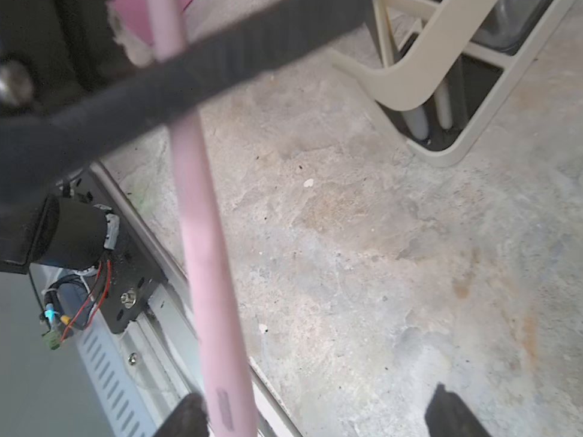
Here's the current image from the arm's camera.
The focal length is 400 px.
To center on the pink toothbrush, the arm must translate left.
